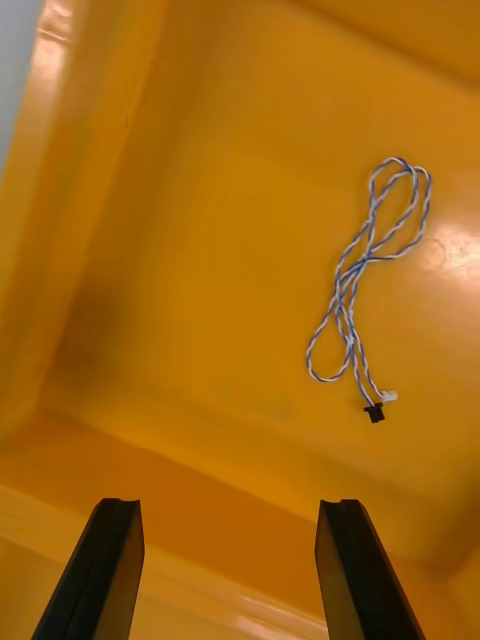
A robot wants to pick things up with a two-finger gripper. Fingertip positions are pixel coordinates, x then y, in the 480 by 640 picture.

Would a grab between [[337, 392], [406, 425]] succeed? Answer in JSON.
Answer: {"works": true}

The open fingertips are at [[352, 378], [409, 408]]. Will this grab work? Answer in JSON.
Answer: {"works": false, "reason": "slips"}

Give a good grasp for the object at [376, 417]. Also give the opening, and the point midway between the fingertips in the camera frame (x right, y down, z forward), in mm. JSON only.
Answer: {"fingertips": [[343, 394], [402, 420]], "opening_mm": 40, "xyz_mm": [85, 53, 237]}

